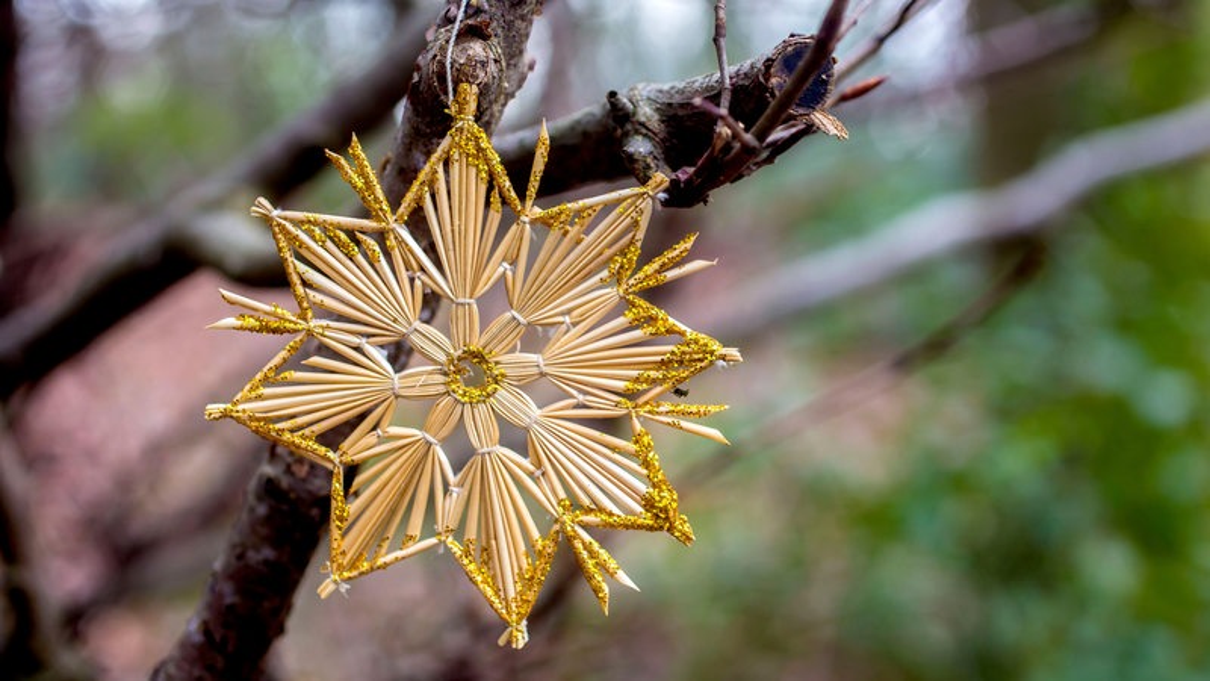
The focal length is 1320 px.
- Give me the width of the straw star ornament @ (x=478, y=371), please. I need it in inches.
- Something like 3.7 inches.
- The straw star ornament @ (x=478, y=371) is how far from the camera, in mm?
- Estimated at 238 millimeters.
